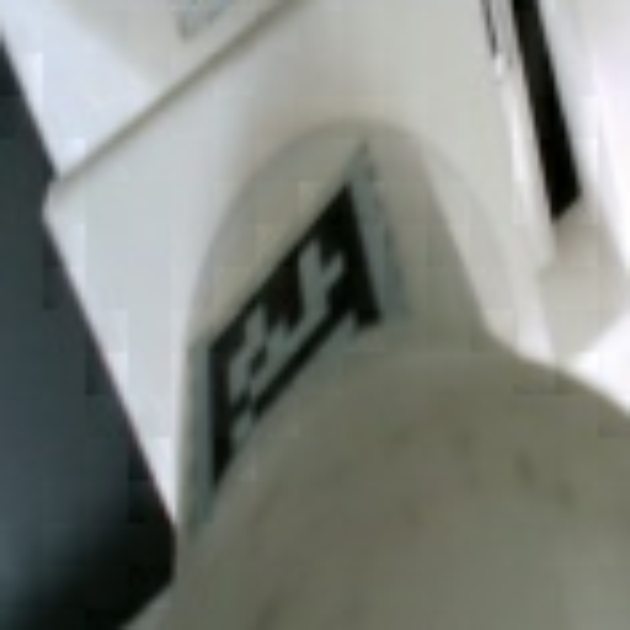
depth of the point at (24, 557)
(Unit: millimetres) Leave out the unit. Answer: 194
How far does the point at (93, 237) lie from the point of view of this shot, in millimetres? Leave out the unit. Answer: 106
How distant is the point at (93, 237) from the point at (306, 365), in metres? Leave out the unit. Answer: 0.037
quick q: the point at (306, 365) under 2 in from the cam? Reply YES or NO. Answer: NO
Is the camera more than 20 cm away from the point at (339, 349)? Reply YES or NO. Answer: NO
